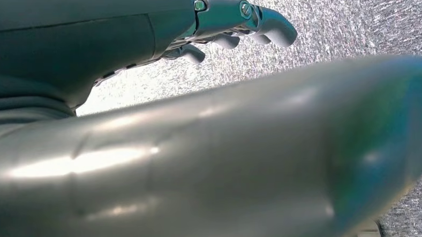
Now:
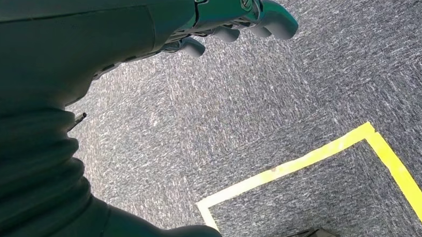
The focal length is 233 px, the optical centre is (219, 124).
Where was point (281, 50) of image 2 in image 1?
[347, 0]
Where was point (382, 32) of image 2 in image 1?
out of view
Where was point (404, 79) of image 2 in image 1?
out of view
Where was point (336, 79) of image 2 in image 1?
[415, 44]
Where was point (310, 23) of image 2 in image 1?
out of view
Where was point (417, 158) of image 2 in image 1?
out of view
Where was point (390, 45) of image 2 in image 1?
out of view
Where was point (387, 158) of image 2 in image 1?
out of view
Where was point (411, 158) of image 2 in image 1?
out of view
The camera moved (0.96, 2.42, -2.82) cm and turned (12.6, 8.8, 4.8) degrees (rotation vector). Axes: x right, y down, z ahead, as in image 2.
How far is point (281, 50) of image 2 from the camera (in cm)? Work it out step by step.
Same point in image 1: (347, 0)
Lens distortion: small
Corrected for the turn = (347, 0) rotated by (-12.6, -8.8, -4.8) degrees = (288, 58)
Parallax in y = 58 - 50 = 8 px, too small to triangulate
Estimated depth ≈ 49.8 cm
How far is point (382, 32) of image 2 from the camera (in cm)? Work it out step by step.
Same point in image 1: out of view, so can't triangulate
Estimated depth ≈ 40.5 cm
